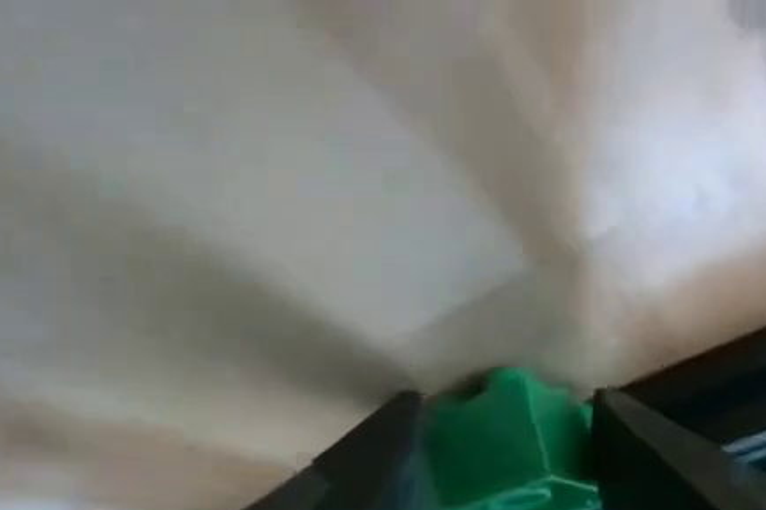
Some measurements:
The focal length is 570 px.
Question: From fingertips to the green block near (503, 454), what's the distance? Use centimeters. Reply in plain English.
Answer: approx 1.1 centimeters

